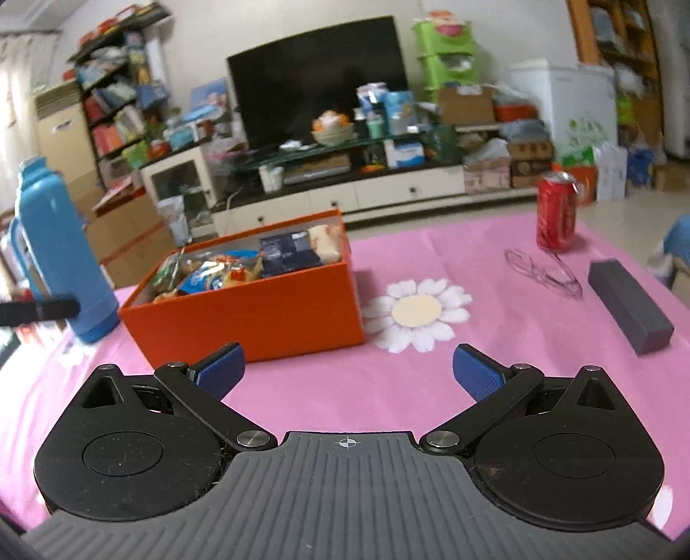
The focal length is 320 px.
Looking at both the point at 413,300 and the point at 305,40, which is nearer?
the point at 413,300

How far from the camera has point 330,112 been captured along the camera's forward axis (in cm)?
151.2

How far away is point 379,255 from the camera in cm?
53.0

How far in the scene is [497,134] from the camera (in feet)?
5.022

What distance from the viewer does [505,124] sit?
4.759 ft

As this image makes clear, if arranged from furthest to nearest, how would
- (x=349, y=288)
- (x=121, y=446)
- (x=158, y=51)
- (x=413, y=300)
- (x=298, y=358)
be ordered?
(x=158, y=51) > (x=413, y=300) > (x=298, y=358) > (x=349, y=288) > (x=121, y=446)

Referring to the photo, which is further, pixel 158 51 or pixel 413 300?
pixel 158 51

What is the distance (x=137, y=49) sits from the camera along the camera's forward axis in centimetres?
150.2

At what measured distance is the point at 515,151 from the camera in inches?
56.68

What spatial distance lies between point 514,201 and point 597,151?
2.022 feet

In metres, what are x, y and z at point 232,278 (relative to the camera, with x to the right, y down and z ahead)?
(-0.136, 0.009, 0.348)

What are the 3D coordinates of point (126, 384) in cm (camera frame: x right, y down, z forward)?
(-6.1, 3.1, 6.6)

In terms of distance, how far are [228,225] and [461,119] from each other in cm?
140.9

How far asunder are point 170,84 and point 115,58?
0.526 metres

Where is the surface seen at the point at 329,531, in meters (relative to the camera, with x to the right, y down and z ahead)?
(-0.004, 0.040, 0.037)

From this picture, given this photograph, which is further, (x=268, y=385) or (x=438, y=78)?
(x=438, y=78)

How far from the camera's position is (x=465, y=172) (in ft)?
4.978

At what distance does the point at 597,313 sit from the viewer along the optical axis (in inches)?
11.63

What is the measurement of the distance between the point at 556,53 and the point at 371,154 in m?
1.705

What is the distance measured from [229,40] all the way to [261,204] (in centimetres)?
133.6

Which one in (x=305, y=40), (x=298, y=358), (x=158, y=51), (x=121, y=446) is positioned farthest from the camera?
(x=158, y=51)

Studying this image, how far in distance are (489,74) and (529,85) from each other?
387 mm

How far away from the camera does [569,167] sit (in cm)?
135.4
